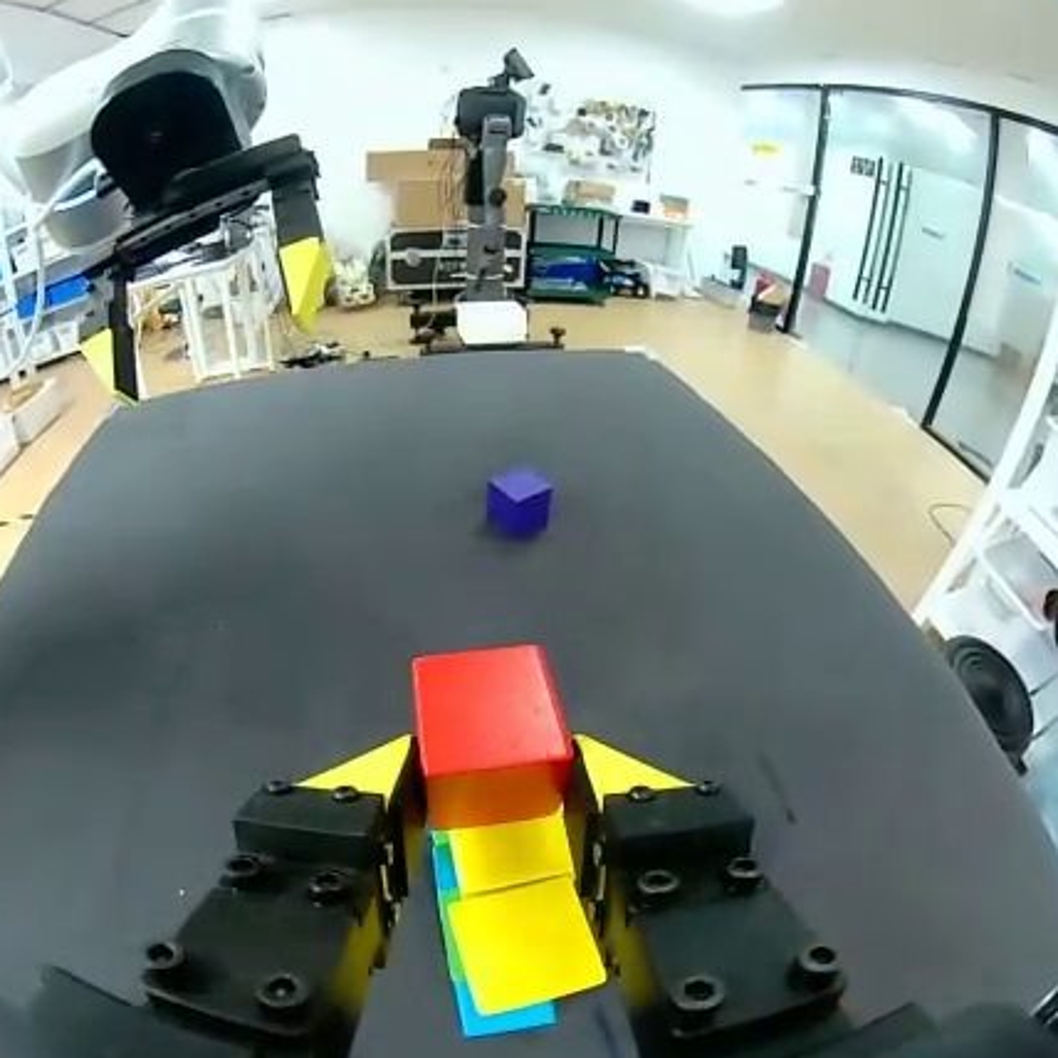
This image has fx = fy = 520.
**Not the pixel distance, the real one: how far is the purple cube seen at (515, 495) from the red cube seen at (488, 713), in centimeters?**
Best guess: 23 centimeters.

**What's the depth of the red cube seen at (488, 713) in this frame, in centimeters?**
Maybe 10 centimeters.

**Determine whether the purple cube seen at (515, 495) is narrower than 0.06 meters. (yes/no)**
yes

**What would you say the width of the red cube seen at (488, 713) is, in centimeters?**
It measures about 3 centimeters.

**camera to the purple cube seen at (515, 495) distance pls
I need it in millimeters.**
322 millimeters or so.

